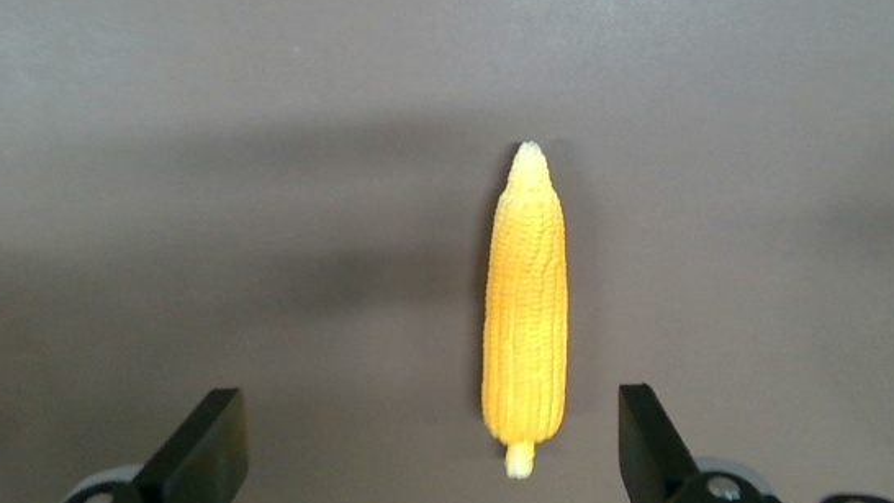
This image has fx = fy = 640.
1. the corn broader than 30mm
yes
2. how long is the corn
about 213mm
